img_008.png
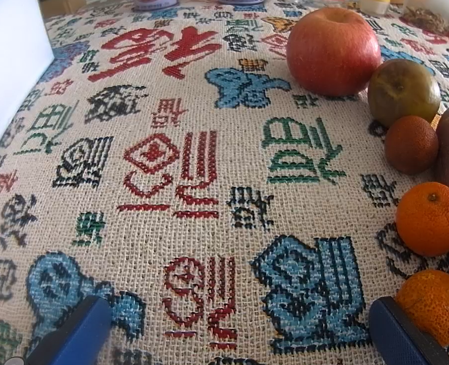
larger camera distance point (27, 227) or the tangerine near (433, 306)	point (27, 227)
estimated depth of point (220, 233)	130 millimetres
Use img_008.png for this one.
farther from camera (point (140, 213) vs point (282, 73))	point (282, 73)
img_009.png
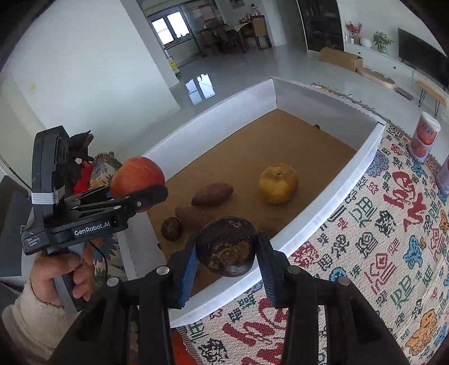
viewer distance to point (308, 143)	337 millimetres
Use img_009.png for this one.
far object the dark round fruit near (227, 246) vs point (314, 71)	point (314, 71)
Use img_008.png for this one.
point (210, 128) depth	177 millimetres
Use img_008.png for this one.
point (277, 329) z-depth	101 millimetres
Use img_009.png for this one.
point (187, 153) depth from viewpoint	385 millimetres
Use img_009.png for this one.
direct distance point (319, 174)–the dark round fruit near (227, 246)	264 millimetres
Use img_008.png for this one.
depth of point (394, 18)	357 millimetres
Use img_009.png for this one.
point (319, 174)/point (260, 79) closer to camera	point (319, 174)
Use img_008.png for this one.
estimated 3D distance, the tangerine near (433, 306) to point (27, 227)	185 millimetres
